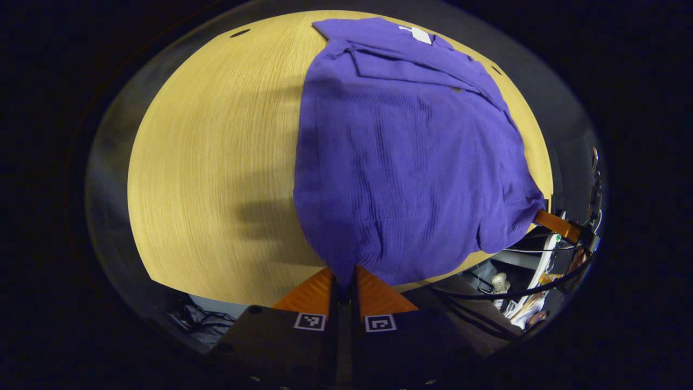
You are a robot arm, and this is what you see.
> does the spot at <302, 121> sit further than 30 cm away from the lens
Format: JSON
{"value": false}
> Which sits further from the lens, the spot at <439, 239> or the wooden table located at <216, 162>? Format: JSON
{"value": "spot at <439, 239>"}
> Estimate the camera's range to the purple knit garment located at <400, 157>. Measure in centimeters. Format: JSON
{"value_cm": 17.5}
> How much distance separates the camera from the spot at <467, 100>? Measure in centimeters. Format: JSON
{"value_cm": 18.6}
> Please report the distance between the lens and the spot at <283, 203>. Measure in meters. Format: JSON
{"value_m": 0.162}
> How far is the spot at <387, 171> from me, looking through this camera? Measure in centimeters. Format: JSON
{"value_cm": 17.3}
